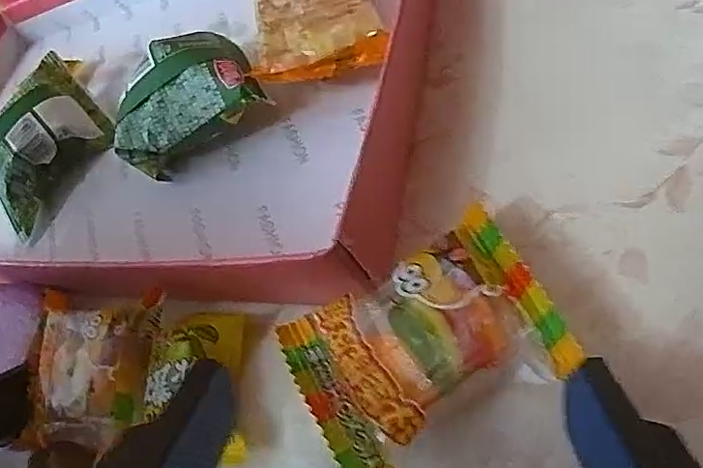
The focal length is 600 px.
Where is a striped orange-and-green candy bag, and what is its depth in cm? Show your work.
Position in the image: (457, 307)
Endpoints: (317, 422), (538, 283)
Size in the image = sqrt((538 - 317)^2 + (422 - 283)^2) = 261 px
True size ≈ 5.8 cm
Distance = focal length * true size / size in the image = 600 * 5.8 / 261 = 13.3 cm
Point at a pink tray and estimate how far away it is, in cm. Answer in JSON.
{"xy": [291, 211], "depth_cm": 17.6}
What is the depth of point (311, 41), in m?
0.186
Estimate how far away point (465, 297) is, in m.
0.127
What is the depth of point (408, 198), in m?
0.170
